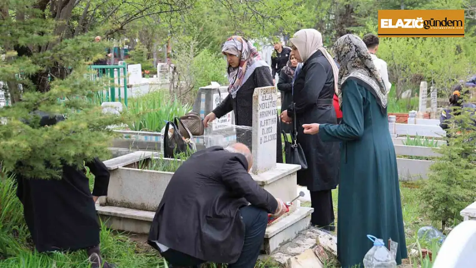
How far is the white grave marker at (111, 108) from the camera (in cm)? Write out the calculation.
Edge pixels: (101, 107), (122, 107)
Real span parallel to the image plane ≈ 27.1 cm
Span in the image = 122 − 101 = 21 px
Focal length ≈ 580 px
Depth = focal length × real span / span in the image = 580 × 27.1 / 21 = 748.5 cm
